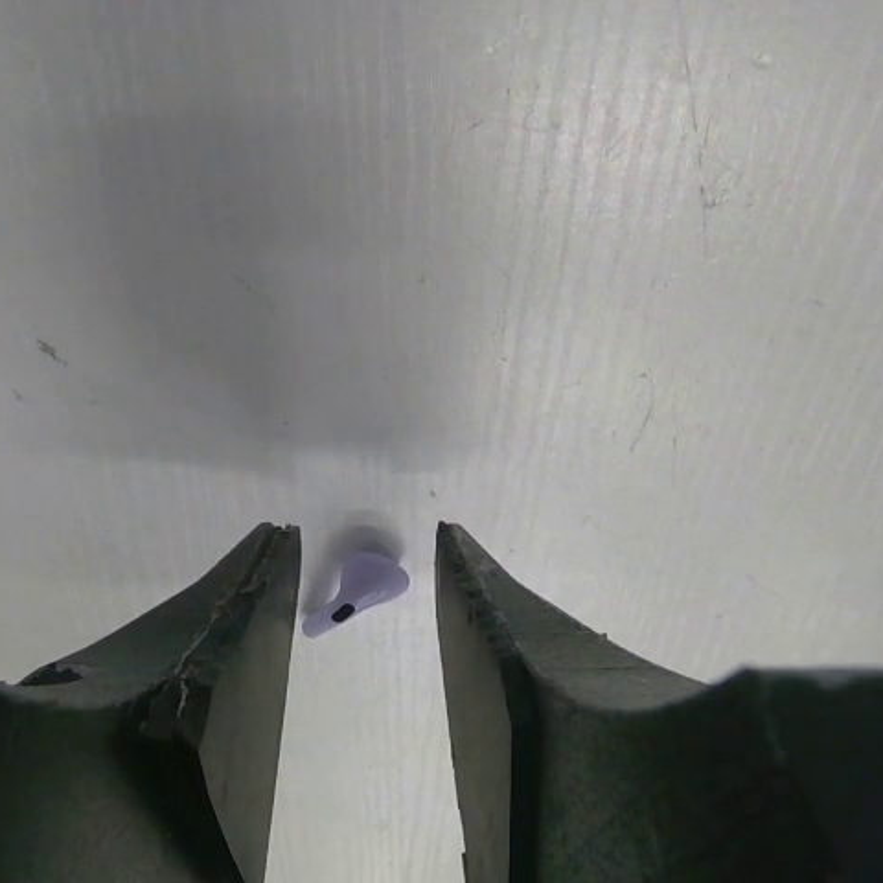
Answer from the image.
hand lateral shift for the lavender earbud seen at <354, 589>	0.2cm left
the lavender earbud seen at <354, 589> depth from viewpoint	16.6cm
